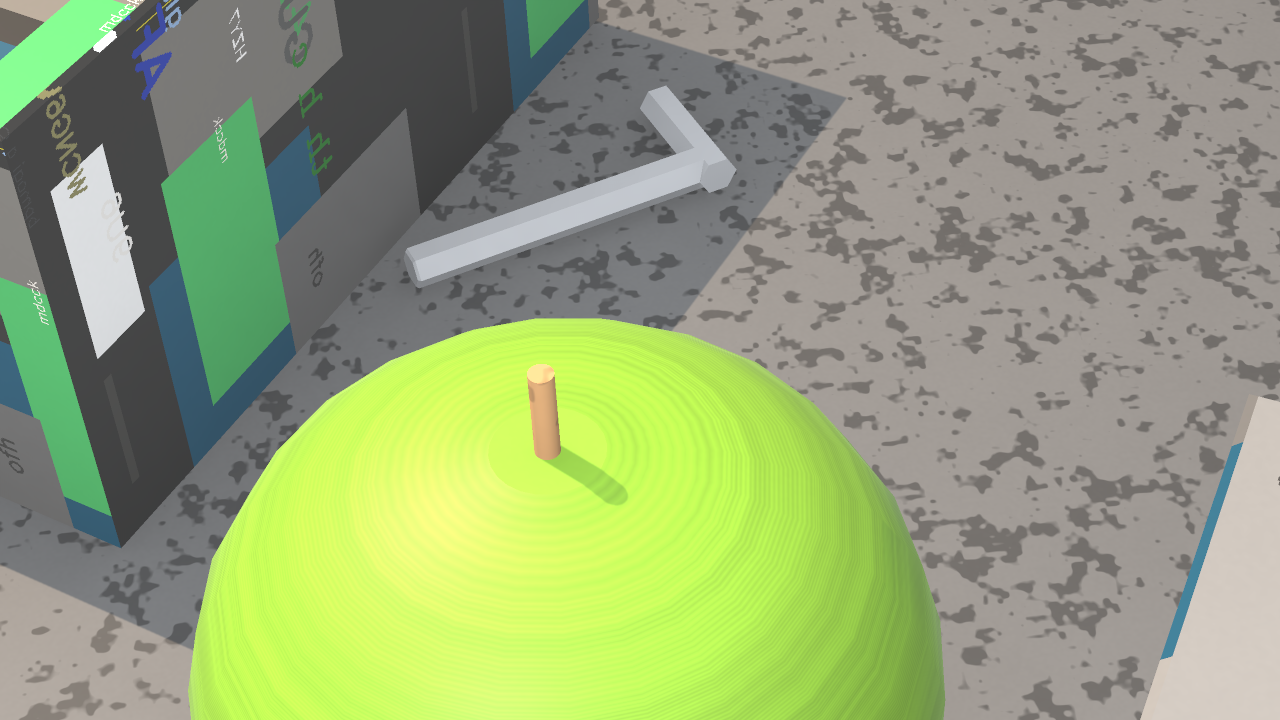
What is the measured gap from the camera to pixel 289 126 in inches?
12.17

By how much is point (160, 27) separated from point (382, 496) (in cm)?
8.5

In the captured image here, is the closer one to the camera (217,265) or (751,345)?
(217,265)

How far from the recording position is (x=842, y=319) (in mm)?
332

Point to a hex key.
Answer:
(585,201)

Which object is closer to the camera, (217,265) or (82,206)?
(82,206)

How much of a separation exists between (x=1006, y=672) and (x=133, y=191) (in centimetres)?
12.2

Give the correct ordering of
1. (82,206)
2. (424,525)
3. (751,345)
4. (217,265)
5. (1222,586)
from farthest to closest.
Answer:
1. (751,345)
2. (217,265)
3. (82,206)
4. (424,525)
5. (1222,586)

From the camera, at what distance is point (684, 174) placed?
1.146ft

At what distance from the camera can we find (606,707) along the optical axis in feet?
0.674

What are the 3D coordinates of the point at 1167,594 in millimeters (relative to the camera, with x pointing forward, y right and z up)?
(295, 67, -30)

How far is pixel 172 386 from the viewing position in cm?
30.4

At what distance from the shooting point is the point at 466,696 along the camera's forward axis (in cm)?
20.6

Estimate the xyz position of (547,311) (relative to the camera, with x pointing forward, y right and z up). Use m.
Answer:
(0.336, -0.013, 0.007)

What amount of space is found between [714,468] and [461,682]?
3.2cm

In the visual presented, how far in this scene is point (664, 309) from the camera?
1.100 feet

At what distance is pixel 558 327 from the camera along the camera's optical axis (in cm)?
23.7

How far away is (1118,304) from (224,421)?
0.417ft
